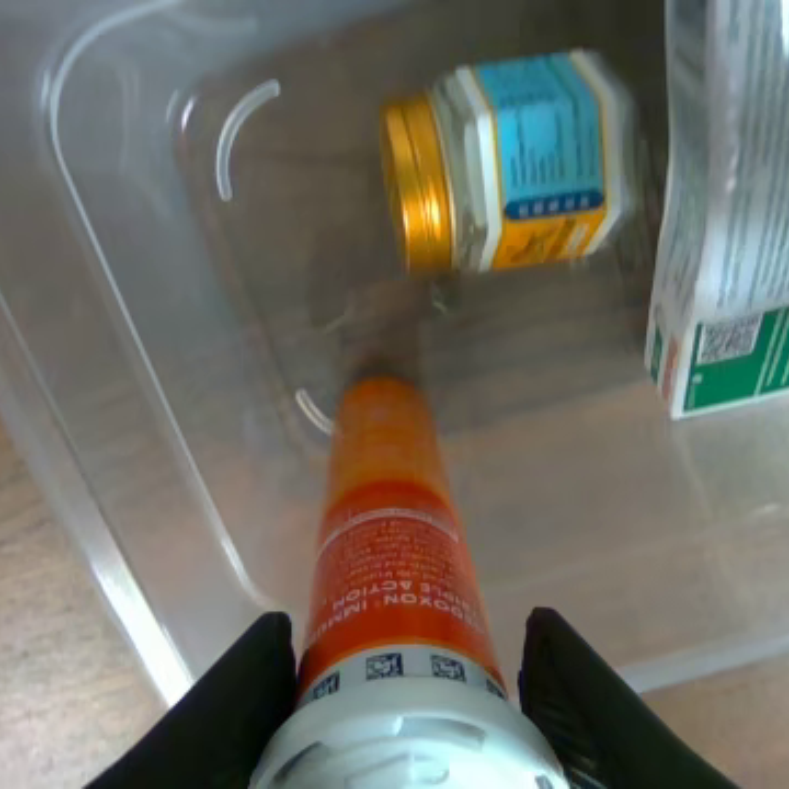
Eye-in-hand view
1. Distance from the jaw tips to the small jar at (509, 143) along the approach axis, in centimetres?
7.6 cm
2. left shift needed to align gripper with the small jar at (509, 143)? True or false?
False
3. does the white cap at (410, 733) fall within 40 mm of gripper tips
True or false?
True
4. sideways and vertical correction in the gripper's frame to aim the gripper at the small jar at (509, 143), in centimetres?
Right: 1.9 cm / up: 5.5 cm
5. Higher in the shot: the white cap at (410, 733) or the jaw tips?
The jaw tips
